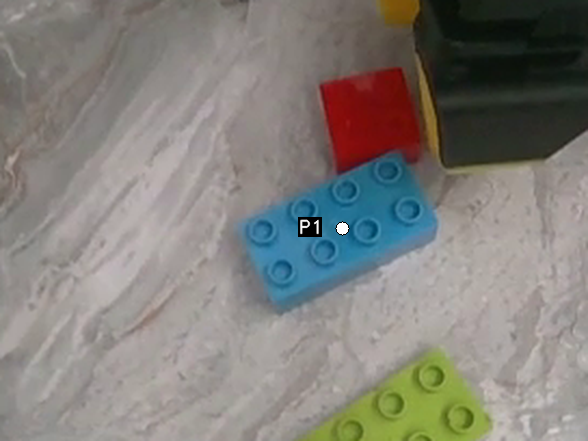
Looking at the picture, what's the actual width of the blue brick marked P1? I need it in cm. 3.4
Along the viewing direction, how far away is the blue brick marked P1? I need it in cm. 29.5
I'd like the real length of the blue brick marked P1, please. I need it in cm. 6.5
